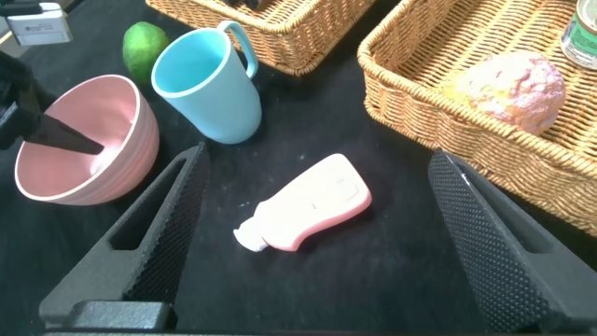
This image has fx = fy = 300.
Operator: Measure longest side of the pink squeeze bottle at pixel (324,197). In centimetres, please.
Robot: about 11 centimeters
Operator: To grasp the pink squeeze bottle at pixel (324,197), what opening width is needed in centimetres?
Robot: about 5 centimeters
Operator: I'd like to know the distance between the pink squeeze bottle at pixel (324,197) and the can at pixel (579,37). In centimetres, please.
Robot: about 24 centimeters
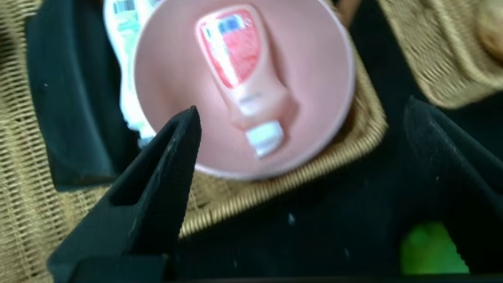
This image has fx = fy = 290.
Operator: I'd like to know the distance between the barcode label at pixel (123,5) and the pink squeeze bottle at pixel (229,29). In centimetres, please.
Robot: about 10 centimeters
